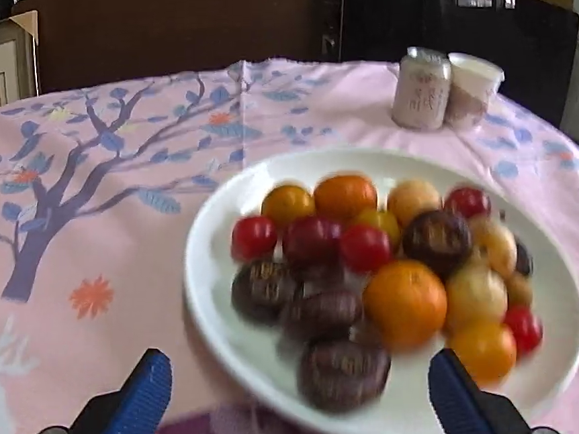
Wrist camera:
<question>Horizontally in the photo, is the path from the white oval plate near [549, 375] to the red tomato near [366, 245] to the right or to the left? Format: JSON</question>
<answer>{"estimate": "left"}</answer>
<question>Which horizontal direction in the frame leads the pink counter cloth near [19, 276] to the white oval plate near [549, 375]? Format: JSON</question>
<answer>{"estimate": "right"}</answer>
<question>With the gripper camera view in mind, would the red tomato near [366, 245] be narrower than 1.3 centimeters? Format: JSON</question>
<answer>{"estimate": false}</answer>
